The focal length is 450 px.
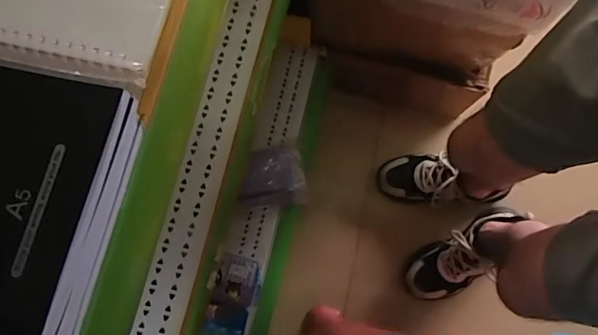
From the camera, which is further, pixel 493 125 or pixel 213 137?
pixel 213 137

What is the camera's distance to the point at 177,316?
0.525m

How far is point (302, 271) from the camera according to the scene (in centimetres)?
97.9

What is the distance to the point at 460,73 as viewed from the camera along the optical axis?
2.986 ft

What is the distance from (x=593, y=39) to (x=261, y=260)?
622 mm

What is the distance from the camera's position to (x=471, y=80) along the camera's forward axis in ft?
2.975

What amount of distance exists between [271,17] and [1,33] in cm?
38.3

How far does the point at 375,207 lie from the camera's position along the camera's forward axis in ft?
3.361

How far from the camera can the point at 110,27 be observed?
0.880 ft

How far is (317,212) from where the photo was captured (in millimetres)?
1025

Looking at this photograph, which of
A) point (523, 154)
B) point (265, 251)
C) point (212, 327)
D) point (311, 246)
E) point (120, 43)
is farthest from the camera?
point (311, 246)

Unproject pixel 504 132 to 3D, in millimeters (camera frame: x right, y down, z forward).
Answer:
(220, -38, 480)

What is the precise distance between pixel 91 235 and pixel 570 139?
0.421 m

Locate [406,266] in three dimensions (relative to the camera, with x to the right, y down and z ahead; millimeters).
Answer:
(232, 215, 970)

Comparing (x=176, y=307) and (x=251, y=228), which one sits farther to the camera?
(x=251, y=228)

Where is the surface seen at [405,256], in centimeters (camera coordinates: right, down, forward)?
(23.2, 19.4, 97.9)

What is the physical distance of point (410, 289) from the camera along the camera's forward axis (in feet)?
3.117

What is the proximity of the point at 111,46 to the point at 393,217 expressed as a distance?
0.836 metres

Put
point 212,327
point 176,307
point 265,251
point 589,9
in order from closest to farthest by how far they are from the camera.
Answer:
point 589,9, point 176,307, point 212,327, point 265,251

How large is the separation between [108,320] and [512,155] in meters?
0.421

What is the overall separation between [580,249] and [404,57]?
0.573m

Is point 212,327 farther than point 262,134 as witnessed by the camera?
No

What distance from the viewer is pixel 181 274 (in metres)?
0.534
